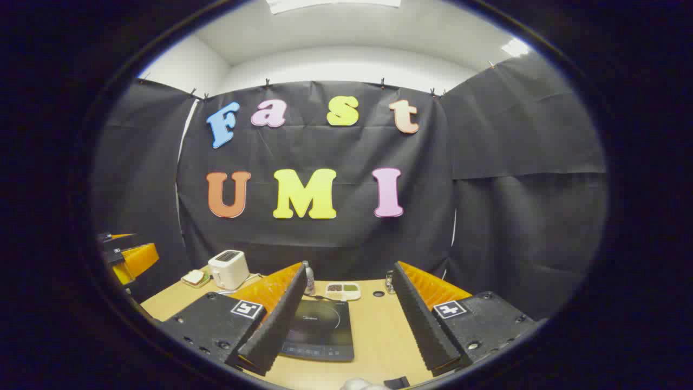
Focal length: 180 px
[request] Identify whichever of the spot at pixel x=325, y=322 and the spot at pixel x=424, y=218 lies farther from the camera.
[reply] The spot at pixel x=424, y=218
[request] Tell me the distance from the camera to the spot at pixel x=325, y=212.
[reply] Approx. 1.002m
[request] More than 0.58m between the camera and the spot at pixel x=343, y=260? Return a boolean.
[reply] True
[request] How much farther off is the spot at pixel x=385, y=131 than the spot at pixel x=372, y=301?
[reply] Approx. 0.370m
[request] Find the depth of the spot at pixel x=351, y=203.
[reply] Approx. 1.008m
[request] Can you estimate how far the spot at pixel x=343, y=260 is from the spot at pixel x=372, y=301?
[reply] Approx. 0.382m
[request] Please determine how far apart the spot at pixel x=385, y=131 and the spot at pixel x=325, y=212 are.
[reply] Approx. 0.687m
